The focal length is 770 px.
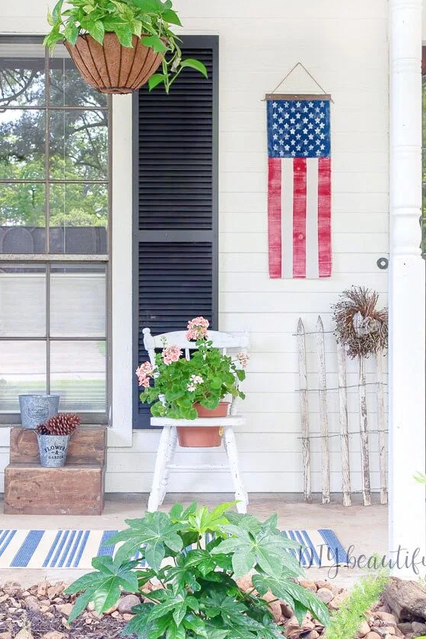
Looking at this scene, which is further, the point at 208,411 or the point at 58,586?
the point at 208,411

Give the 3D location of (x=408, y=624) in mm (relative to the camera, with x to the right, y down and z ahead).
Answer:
(570, 892, 2234)

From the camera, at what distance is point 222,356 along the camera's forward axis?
12.5 ft

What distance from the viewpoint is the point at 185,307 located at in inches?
166

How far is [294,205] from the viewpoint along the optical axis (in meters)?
4.26

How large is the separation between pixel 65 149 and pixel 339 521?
247 centimetres

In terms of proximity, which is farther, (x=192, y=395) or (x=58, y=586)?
(x=192, y=395)

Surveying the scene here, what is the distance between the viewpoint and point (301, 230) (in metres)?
4.26

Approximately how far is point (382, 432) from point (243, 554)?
2.53 metres

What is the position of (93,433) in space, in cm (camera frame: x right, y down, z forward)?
(-64, 61, 411)

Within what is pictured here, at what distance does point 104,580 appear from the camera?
1.93 m

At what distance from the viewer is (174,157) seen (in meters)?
4.19

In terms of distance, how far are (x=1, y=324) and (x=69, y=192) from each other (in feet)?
2.71

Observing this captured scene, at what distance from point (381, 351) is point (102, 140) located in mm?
1941

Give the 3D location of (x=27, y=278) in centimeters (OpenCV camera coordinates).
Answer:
(-103, -23, 426)

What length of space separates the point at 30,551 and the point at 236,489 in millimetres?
1024

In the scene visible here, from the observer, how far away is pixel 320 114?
4.23 meters

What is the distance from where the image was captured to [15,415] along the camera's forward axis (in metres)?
4.26

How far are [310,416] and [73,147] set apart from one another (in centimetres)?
200

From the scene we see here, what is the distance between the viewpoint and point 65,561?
3.15 metres
